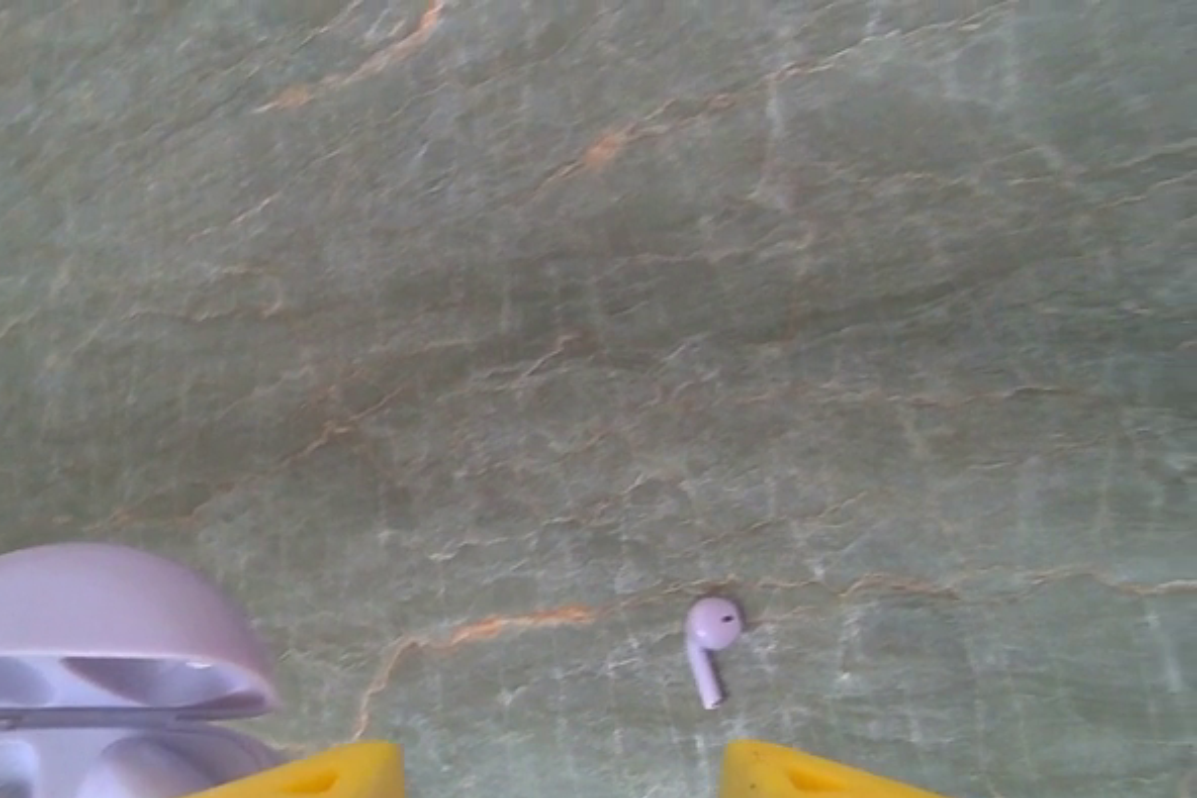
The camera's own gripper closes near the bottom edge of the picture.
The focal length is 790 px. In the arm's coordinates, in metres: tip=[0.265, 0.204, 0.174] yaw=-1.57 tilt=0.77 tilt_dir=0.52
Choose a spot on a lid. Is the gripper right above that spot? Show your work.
Lid: at (75, 625)
Spot straight below the gripper: (792, 687)
Error right in the image ≈ -0.042 m
Error up in the image ≈ 0.018 m
Image right, in the arm's axes = (cos(yaw), sin(yaw)) = (cos(-1.57), sin(-1.57)) = (0.001, -1.000)
Image up, in the arm's axes = (-sin(yaw), cos(yaw)) = (1.000, 0.001)
Move = error right × image right + error up × image up = -0.042 × (0.001, -1.000) + 0.018 × (1.000, 0.001) = (0.018, 0.042) m
New position = tip + move = (0.265, 0.204) + (0.018, 0.042) = (0.283, 0.246) m
Distance to move = √(0.018² + 0.042²) = 0.046 m
Lined up (within 0.02 m)? 0.046 ≥ 0.02, so no
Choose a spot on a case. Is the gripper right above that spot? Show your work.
Case: at (85, 718)
Spot straight below the gripper: (792, 687)
Error right in the image ≈ -0.054 m
Error up in the image ≈ 0.007 m (measured parallel to the ground, though from here the point appears below the landing spot)
Image right, in the arm's axes = (cos(yaw), sin(yaw)) = (cos(-1.57), sin(-1.57)) = (0.001, -1.000)
Image up, in the arm's axes = (-sin(yaw), cos(yaw)) = (1.000, 0.001)
Move = error right × image right + error up × image up = -0.054 × (0.001, -1.000) + 0.007 × (1.000, 0.001) = (0.007, 0.054) m
New position = tip + move = (0.265, 0.204) + (0.007, 0.054) = (0.272, 0.258) m
Distance to move = √(0.007² + 0.054²) = 0.054 m
Lined up (within 0.02 m)? 0.054 ≥ 0.02, so no
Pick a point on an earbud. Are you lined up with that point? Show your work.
Earbud: at (714, 625)
Spot straight below the gripper: (792, 687)
Error right in the image ≈ -0.020 m
Error up in the image ≈ 0.019 m
Image right, in the arm's axes = (cos(yaw), sin(yaw)) = (cos(-1.57), sin(-1.57)) = (0.001, -1.000)
Image up, in the arm's axes = (-sin(yaw), cos(yaw)) = (1.000, 0.001)
Move = error right × image right + error up × image up = -0.020 × (0.001, -1.000) + 0.019 × (1.000, 0.001) = (0.019, 0.020) m
New position = tip + move = (0.265, 0.204) + (0.019, 0.020) = (0.284, 0.224) m
Distance to move = √(0.019² + 0.020²) = 0.028 m
Lined up (within 0.02 m)? 0.028 ≥ 0.02, so no
